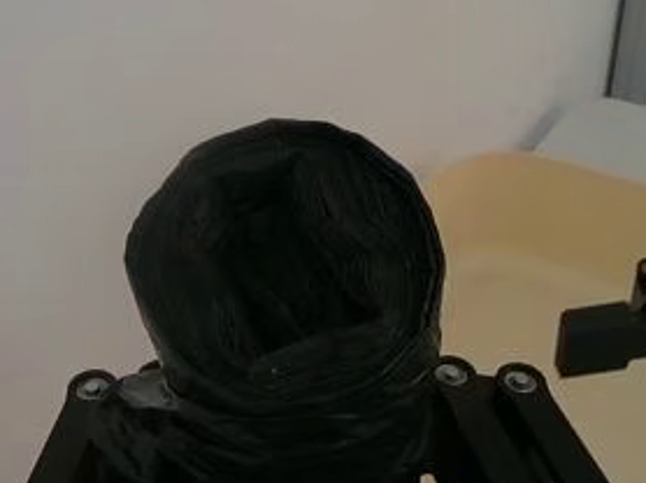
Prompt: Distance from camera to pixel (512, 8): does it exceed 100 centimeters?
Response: Nope

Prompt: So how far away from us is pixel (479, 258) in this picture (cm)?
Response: ~59.6 centimeters

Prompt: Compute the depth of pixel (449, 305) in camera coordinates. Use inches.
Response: ~22.7 inches

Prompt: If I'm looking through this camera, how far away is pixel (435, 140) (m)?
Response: ~0.568 meters

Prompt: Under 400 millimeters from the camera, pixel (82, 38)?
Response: Yep

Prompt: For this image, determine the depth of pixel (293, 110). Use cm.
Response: ~42.2 centimeters

